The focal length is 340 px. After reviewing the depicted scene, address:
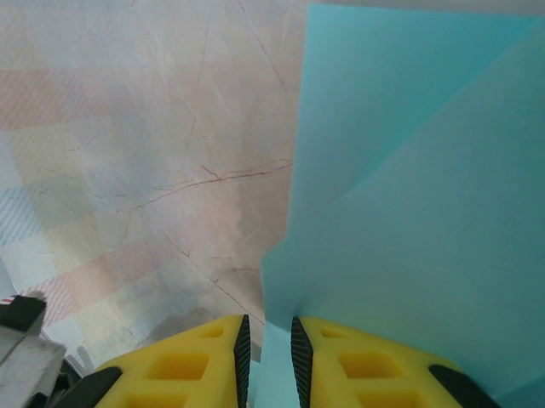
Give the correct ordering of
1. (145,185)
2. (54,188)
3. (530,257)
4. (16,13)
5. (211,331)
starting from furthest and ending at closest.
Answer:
1. (54,188)
2. (16,13)
3. (145,185)
4. (211,331)
5. (530,257)

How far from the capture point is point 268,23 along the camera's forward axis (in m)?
0.066

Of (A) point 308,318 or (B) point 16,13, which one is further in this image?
(B) point 16,13

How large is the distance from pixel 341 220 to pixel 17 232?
0.380m

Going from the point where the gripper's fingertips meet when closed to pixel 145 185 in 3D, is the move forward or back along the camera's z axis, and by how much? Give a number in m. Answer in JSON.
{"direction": "forward", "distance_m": 0.031}

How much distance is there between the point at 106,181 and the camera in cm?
14.5

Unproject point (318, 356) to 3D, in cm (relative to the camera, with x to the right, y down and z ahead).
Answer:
(1.0, 3.0, 6.6)

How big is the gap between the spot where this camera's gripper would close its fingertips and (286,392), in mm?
28

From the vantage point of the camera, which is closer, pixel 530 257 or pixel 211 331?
pixel 530 257

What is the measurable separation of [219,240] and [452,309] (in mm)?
66

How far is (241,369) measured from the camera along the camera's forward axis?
0.080 meters

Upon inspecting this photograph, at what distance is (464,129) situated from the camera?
0.051m

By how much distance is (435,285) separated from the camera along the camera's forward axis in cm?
6.1

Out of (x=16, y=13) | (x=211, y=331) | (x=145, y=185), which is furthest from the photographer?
(x=16, y=13)

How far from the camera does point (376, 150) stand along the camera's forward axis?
0.061 m

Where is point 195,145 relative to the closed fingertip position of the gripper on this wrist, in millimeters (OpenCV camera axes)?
(-22, -52, 3)

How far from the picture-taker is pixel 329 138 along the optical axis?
0.066 m

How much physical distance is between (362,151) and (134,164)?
90 mm

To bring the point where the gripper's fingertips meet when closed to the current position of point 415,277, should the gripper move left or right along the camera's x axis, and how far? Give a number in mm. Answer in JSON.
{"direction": "right", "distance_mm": 27}

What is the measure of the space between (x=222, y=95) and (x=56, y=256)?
24.1 cm

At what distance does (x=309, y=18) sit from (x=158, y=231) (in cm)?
9.5

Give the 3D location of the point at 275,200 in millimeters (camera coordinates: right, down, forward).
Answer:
(2, -1, 82)

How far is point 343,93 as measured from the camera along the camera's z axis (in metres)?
0.061

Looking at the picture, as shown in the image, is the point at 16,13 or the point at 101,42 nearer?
the point at 101,42

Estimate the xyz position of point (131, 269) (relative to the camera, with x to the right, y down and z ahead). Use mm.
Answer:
(-66, 31, 161)

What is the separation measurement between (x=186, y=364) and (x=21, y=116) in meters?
0.198

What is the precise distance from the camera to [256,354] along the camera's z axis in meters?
0.112
